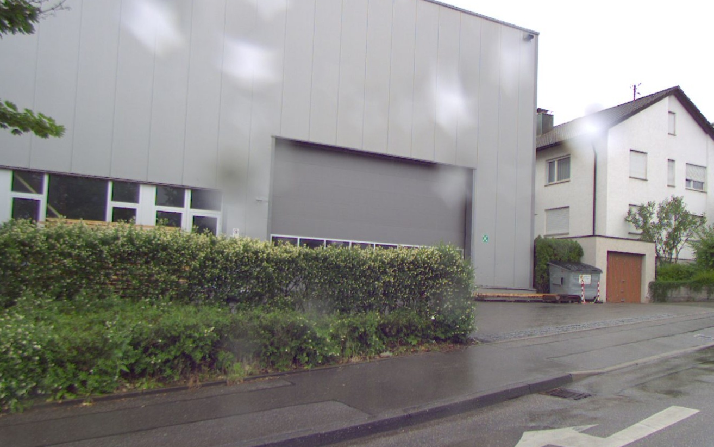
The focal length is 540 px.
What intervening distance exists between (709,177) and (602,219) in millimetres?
8724

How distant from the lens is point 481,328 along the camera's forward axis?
10634 mm

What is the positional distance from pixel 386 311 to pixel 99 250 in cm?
413

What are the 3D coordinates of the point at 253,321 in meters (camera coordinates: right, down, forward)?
(-1.34, 1.22, 6.96)

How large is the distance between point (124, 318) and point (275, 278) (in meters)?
2.40

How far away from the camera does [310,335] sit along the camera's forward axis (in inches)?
273

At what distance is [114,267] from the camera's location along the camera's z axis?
23.6 ft

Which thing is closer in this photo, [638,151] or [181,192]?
[181,192]

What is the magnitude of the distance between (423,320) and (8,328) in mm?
5490

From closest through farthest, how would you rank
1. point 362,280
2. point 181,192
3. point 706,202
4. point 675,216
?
point 362,280 < point 181,192 < point 675,216 < point 706,202

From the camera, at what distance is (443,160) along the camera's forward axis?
20570mm

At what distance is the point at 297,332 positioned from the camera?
6938 millimetres

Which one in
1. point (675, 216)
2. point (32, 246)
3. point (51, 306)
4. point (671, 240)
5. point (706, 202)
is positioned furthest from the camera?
point (706, 202)

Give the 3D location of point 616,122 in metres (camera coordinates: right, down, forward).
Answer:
(12.92, -4.82, 26.89)

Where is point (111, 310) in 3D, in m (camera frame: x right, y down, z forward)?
(-3.04, 1.03, 6.69)

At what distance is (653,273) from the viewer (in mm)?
23671

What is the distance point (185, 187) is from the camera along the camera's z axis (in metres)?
16.7

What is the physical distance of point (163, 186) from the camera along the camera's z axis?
16.4 m

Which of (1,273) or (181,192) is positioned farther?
(181,192)

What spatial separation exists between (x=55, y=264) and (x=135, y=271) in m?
0.93

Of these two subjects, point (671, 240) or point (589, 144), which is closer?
point (671, 240)

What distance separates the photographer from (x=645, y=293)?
23631 mm

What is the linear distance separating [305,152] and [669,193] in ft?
67.2
